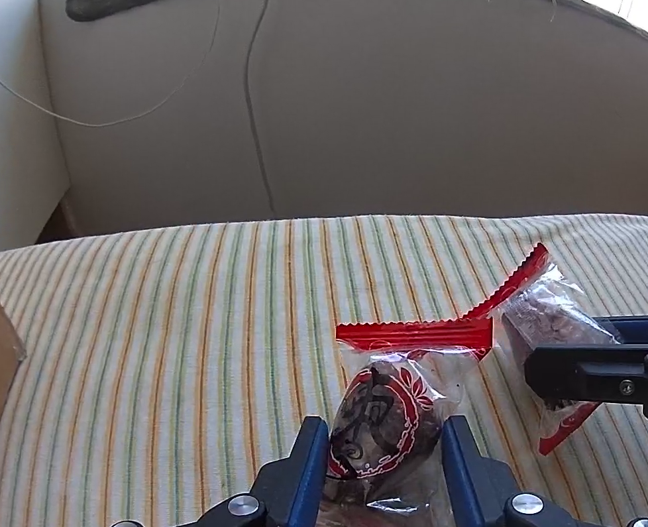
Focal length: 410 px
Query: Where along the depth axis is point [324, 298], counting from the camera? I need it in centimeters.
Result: It's roughly 18.6 centimeters from the lens.
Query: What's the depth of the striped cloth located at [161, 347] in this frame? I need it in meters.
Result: About 0.163 meters.
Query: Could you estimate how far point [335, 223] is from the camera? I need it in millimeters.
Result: Depth: 233 millimeters.
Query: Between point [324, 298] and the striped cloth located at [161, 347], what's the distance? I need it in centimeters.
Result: My estimate is 7.7 centimeters.
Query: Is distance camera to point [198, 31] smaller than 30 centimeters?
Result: No
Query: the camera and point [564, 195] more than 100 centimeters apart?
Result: No
